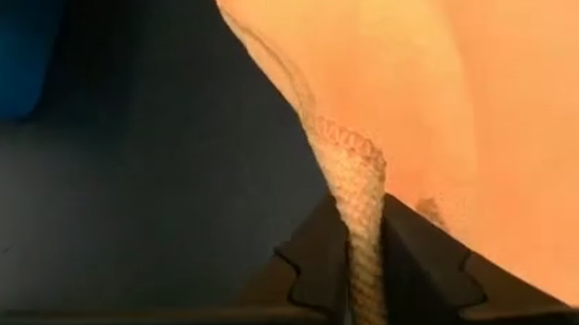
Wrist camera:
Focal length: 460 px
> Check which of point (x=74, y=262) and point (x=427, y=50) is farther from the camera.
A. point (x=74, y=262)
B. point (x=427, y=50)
A
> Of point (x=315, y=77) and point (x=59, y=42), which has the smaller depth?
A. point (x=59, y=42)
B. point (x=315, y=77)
B
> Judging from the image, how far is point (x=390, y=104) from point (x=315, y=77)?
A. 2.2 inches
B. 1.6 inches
B
